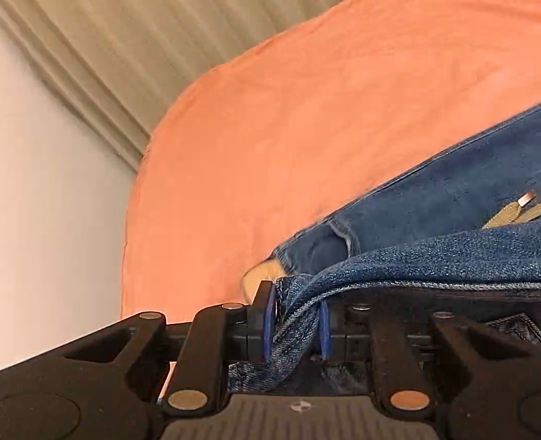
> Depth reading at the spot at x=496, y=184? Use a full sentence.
The camera sees the spot at x=496, y=184 at a depth of 309 mm.
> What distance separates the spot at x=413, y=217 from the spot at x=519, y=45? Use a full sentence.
The spot at x=413, y=217 and the spot at x=519, y=45 sit about 319 mm from each other.
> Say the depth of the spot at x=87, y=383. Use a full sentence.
The distance from the camera to the spot at x=87, y=383 is 63 mm.
